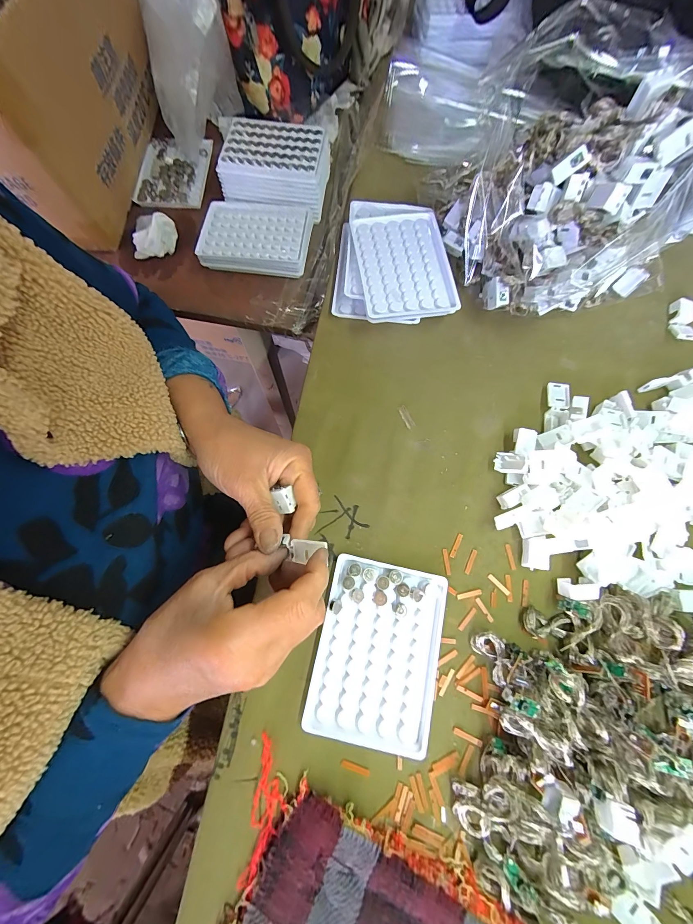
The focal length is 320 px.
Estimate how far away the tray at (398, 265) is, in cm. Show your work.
Edge pixels: (395, 213), (415, 320)
Real size ≈ 11.4 cm
Size in pixels = √((415 - 395)² + (320 - 213)²) = 109 px
Distance = focal length · real size / size in pixels = 320 · 11.4 / 109 = 33.5 cm
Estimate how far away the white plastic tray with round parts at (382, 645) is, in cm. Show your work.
Edge pixels: (400, 566), (361, 747)
Real size ≈ 14.8 cm
Size in pixels = √((400 - 361)² + (747 - 566)²) = 185 px
Distance = focal length · real size / size in pixels = 320 · 14.8 / 185 = 25.6 cm
